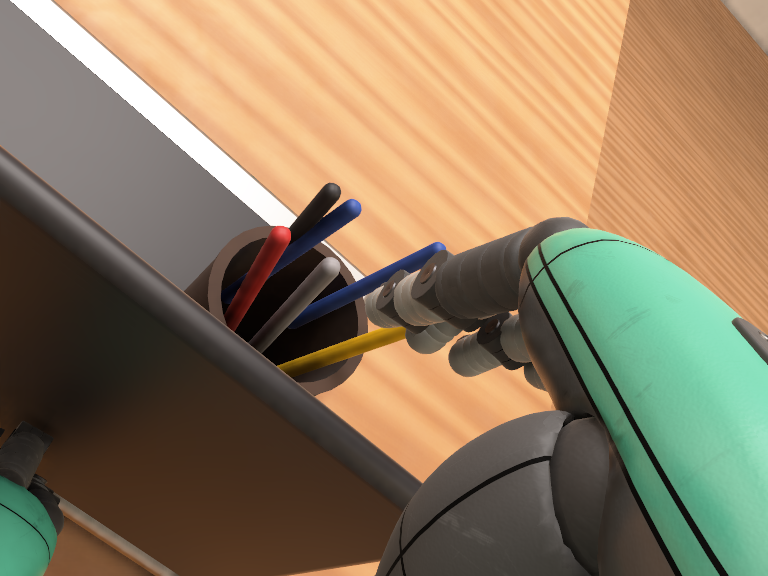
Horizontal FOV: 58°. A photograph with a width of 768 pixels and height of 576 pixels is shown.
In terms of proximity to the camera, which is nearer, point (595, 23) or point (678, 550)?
point (678, 550)

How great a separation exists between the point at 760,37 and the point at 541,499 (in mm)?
5102

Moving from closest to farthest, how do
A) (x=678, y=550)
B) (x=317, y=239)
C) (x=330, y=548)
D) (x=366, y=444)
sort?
1. (x=678, y=550)
2. (x=366, y=444)
3. (x=330, y=548)
4. (x=317, y=239)

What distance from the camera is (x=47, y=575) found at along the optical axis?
1.337 feet

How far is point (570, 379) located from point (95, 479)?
12.56 inches

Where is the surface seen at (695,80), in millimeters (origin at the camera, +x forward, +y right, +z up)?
(3478, 1556, 1037)

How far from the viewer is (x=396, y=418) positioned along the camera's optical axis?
604 millimetres

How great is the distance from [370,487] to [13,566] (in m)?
0.131

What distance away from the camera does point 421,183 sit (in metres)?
0.744

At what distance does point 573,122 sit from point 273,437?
860 millimetres

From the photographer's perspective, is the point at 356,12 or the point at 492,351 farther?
the point at 356,12

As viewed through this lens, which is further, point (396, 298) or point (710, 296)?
point (396, 298)

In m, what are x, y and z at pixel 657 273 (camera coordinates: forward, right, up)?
(0.115, 0.045, 0.002)

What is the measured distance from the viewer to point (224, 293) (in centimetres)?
40.9

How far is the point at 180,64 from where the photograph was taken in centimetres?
61.1

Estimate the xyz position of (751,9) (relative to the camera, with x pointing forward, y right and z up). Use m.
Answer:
(4.244, 2.240, 1.698)

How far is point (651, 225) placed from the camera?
2.617 meters

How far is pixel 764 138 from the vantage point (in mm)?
3767

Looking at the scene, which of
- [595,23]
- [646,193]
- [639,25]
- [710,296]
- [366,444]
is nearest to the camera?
[710,296]

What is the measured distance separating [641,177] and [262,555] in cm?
266.5

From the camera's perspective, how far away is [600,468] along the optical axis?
92 millimetres

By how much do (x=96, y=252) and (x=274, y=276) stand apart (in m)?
0.226

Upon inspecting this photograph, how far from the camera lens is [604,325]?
0.106m
